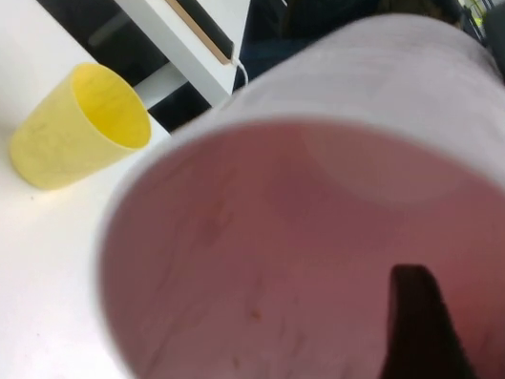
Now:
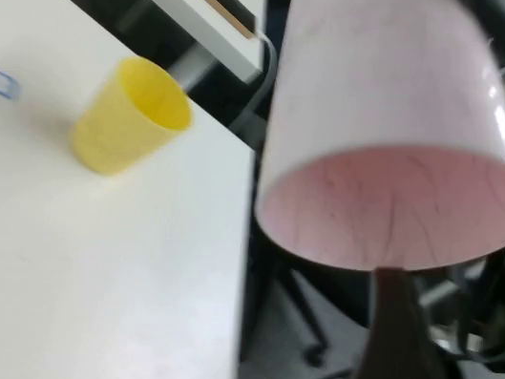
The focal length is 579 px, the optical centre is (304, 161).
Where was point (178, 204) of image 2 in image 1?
[42, 236]
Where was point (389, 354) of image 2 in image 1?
on the gripper
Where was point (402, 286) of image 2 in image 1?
on the gripper
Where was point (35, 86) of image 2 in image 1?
out of view
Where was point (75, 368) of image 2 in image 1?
out of view
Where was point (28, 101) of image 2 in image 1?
out of view
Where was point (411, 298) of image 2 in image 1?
on the gripper
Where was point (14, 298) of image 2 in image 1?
out of view
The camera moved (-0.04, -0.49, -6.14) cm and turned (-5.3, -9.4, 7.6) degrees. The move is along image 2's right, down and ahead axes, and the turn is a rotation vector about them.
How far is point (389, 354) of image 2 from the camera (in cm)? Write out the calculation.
Same point in image 1: it moves with the camera, so can't triangulate
Depth by eye ~ 8.0 cm
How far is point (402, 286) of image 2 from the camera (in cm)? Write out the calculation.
Same point in image 1: it moves with the camera, so can't triangulate
Depth by eye ~ 10.2 cm
